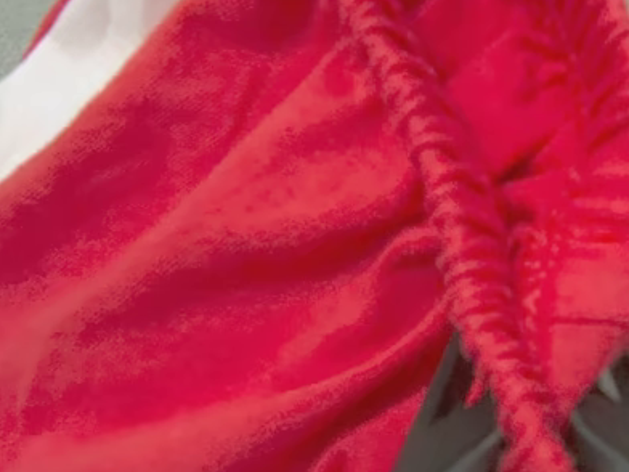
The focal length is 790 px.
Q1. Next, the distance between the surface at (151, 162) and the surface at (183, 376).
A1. They're about 4.2 centimeters apart.

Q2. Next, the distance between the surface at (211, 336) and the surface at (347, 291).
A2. They're about 2.7 centimeters apart.

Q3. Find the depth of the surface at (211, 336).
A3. Its depth is about 15.0 centimeters.

